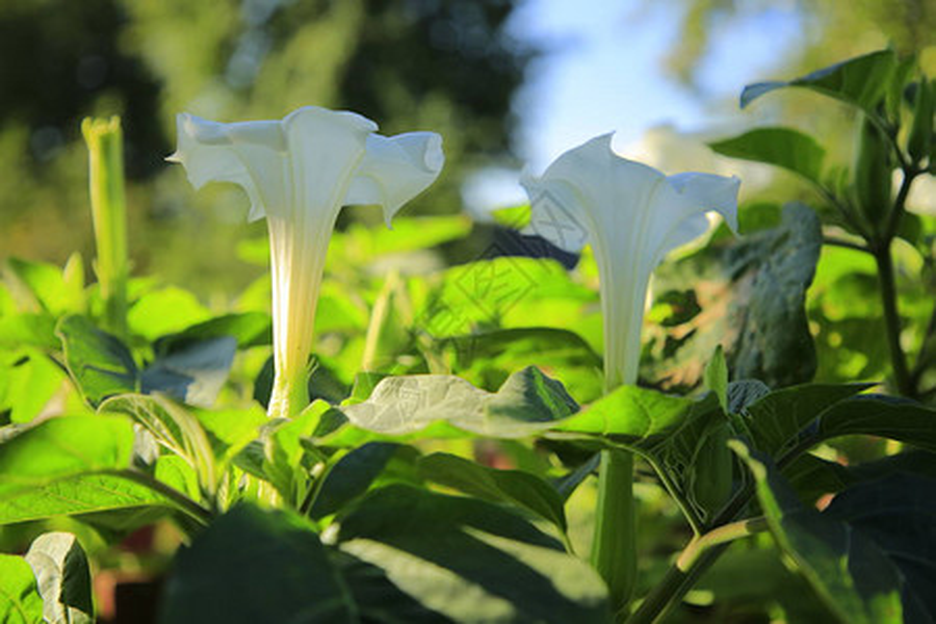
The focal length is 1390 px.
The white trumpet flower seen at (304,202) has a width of 8.0 cm.
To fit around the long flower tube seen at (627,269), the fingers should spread 7.3 cm.
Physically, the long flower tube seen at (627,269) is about 17.0 cm in length.
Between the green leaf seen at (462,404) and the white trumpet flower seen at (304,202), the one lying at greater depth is the white trumpet flower.
